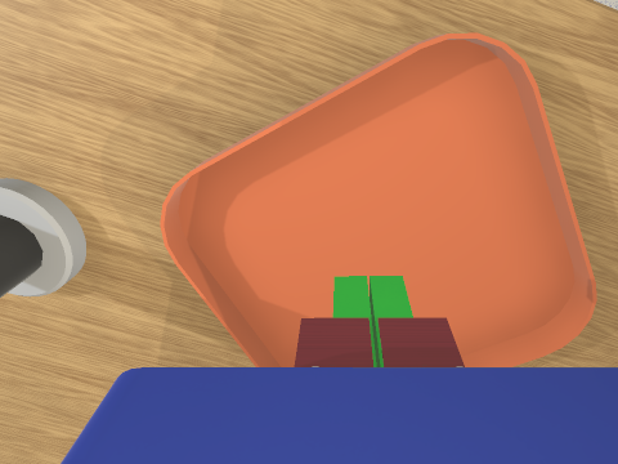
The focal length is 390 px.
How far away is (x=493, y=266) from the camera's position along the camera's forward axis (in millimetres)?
284

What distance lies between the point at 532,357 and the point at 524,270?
0.067 metres

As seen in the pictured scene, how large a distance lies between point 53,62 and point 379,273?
258 mm

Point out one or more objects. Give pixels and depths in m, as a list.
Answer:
- tray (394, 201): 0.270 m

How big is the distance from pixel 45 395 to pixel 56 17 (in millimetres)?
333

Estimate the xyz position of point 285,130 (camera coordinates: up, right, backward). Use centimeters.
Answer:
(6.6, -1.5, -25.7)

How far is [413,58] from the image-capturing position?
231 millimetres

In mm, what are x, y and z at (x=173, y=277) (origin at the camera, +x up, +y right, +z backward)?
(-36, -107, -317)

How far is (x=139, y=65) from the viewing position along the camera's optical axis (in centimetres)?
25.1

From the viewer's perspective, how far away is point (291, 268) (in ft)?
0.986

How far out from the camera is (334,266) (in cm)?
29.6

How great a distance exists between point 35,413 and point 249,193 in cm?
32.8

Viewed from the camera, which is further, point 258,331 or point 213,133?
point 258,331

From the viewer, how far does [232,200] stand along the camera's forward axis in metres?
0.281

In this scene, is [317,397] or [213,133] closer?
[317,397]

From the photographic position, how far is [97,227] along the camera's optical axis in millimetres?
304

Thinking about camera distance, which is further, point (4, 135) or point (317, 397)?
point (4, 135)

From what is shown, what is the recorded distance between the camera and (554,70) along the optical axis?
0.750 ft
